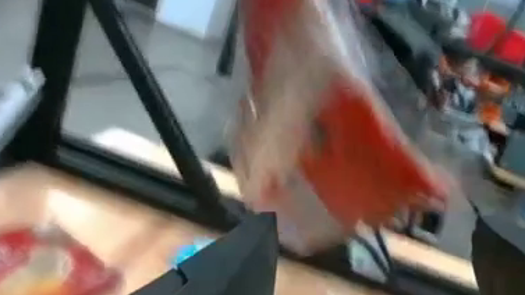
[request] The red popcorn packet at x=22, y=274 is the target. How far do I shift sideways and vertically to align? (in millimetres)
[reply] Roughly 246mm to the left and 152mm down.
[request] How much approach distance remains between the fingertips and the red popcorn packet at x=22, y=274? (in millimetres)
[reply] Approx. 190mm.
